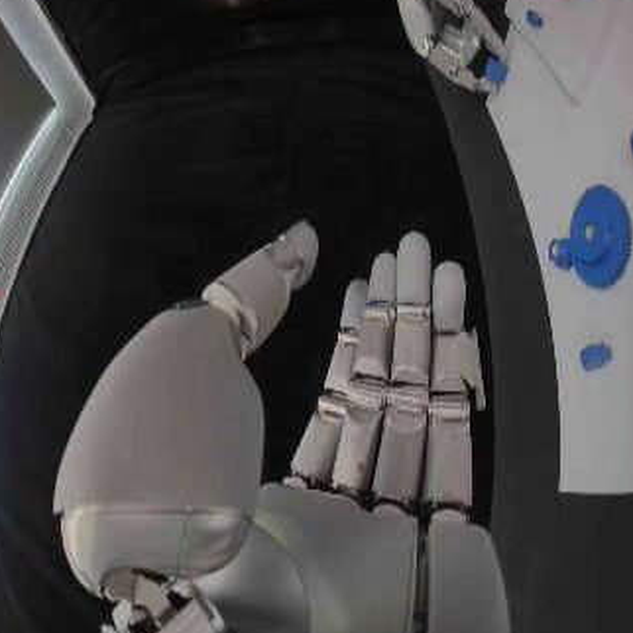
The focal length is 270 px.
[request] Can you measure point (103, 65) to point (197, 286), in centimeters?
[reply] 128.8 centimeters
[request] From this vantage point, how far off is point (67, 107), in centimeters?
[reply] 79.4 centimeters
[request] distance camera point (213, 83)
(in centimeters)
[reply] 89.1 centimeters
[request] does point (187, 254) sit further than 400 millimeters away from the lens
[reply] yes
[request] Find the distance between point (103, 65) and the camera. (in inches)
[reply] 34.5 inches
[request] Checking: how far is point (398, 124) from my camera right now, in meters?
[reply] 0.750 meters
